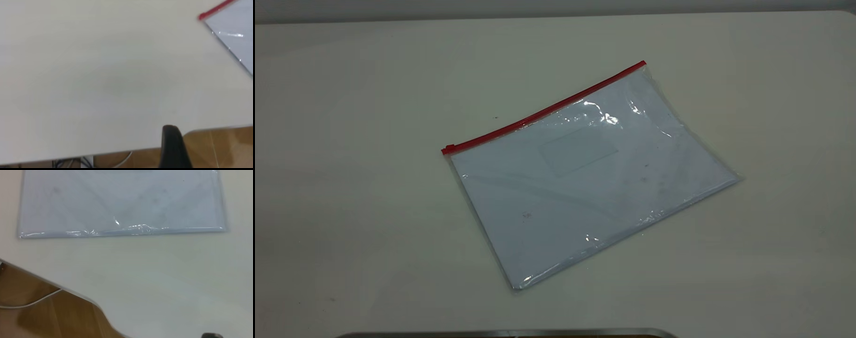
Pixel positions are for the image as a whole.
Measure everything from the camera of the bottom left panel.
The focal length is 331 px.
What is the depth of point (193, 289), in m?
0.472
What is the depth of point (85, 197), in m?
0.527
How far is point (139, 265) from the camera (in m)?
0.485
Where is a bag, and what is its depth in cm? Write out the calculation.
Location: (120, 181)
Edge pixels: (22, 185), (220, 185)
Apparent span = 220 − 22 = 198 px
Physical span ≈ 31.8 cm
Distance from the camera = focal length × physical span ÷ apparent span = 331 × 31.8 ÷ 198 = 53.2 cm
